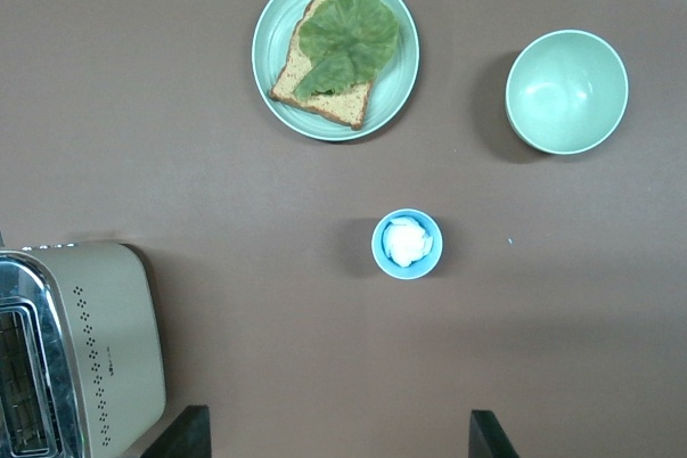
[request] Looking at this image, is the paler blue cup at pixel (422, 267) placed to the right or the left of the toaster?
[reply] Right
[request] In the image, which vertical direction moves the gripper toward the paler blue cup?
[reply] Up
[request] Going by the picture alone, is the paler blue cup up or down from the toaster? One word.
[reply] Up
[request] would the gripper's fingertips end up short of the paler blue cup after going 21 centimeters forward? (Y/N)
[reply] Y
